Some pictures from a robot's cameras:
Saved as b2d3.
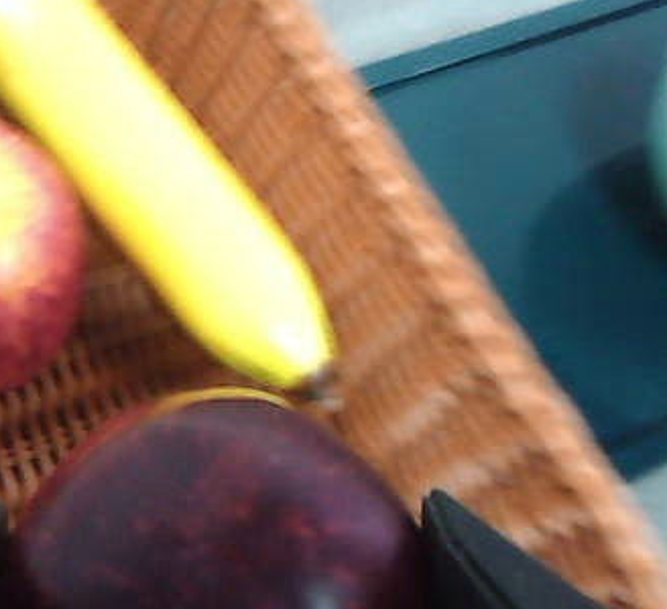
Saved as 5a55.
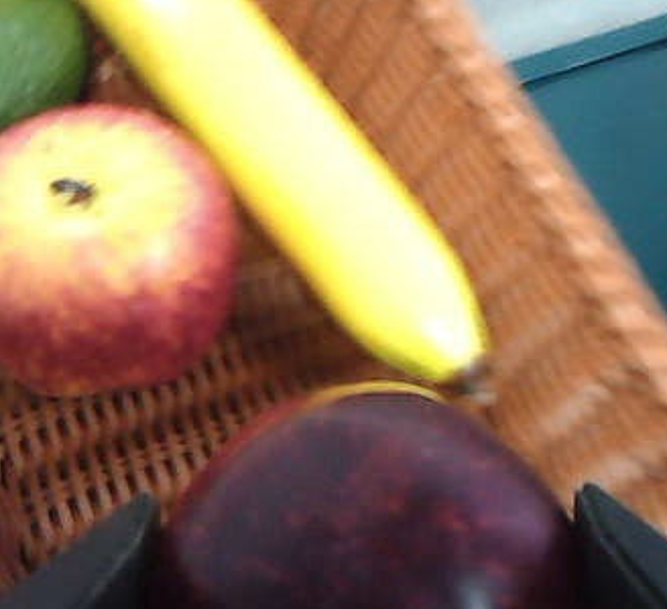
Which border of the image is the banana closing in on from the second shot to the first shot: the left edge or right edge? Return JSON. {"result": "left edge"}
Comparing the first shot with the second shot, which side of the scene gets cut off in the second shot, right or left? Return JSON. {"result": "right"}
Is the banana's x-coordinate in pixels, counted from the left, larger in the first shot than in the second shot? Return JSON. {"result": "no"}
